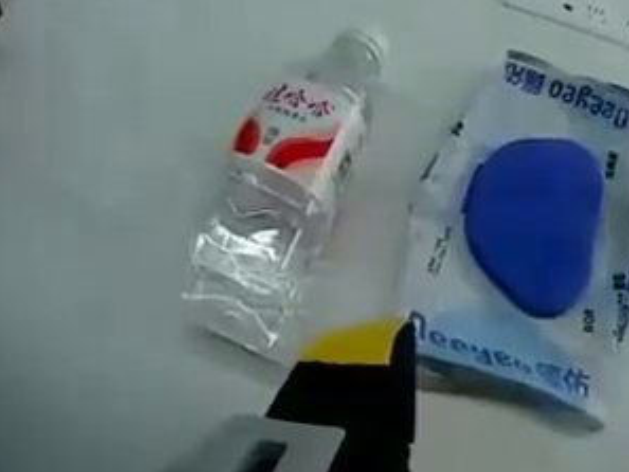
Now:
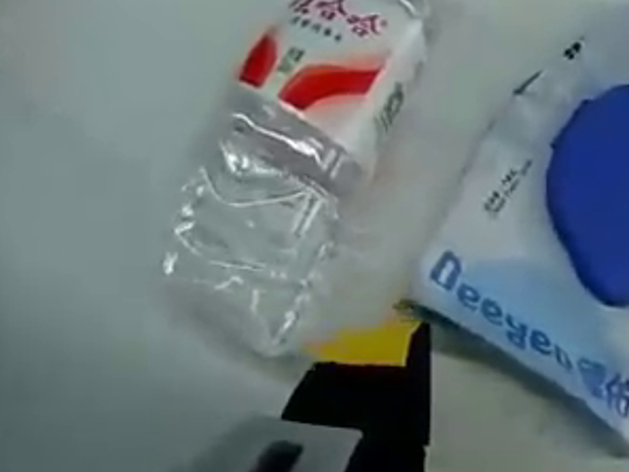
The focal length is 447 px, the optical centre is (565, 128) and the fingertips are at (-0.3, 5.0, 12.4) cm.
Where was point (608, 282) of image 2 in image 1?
[535, 292]
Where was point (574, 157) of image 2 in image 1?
[486, 206]
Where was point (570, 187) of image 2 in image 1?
[488, 227]
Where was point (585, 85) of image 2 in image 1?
[477, 152]
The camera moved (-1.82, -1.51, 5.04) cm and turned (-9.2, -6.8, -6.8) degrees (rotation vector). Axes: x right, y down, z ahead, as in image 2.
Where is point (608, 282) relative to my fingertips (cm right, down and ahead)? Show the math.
Match in image 1: (535, 292)
Lens distortion: small
Without the rotation = (535, 292) rotated by (9.2, 6.8, 6.8) degrees = (574, 213)
Shift in y = 213 - 282 = -69 px
Pixels from centre = 213 - 128 = 85 px
Depth = (focal length · move down - pixels from centre · move ahead) / shift = (447 · (-1.51) - 85 · 5.04) / (-69) = (-674.97 - 428.4) / (-69) = -1103.37 / (-69) = 16.0 cm
Right of the camera ≈ 1.6 cm
Down from the camera ≈ 5.8 cm
Offset = (right, down, depth) - fingertips = (1.6, 5.8, 16.0) - (-0.3, 5.0, 12.4) = (1.9, 0.8, 3.6) cm
Between the fingers? no
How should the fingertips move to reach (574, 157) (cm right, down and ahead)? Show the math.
Match in image 1: (486, 206)
Lens distortion: small
Without the rotation = (486, 206) rotated by (9.2, 6.8, 6.8) degrees = (536, 126)
Shift in x = 536 - 574 = -38 px
Pixels from centre = 536 - 565 = -29 px
Depth = (focal length · move right - pixels from centre · move ahead) / shift = (447 · (-1.82) - (-29) · 5.04) / (-38) = (-813.54 - (-146.16)) / (-38) = -667.38 / (-38) = 17.6 cm
Right of the camera = (x - centre x) · depth / focal length = (574 - 565) · 17.6 / 447 = 0.4 cm
Down from the camera = (y - centre y) · depth / focal length = (157 - 128) · 17.6 / 447 = 1.1 cm
Offset = (right, down, depth) - fingertips = (0.4, 1.1, 17.6) - (-0.3, 5.0, 12.4) = (0.7, -3.9, 5.2) cm
Between the fingers? no
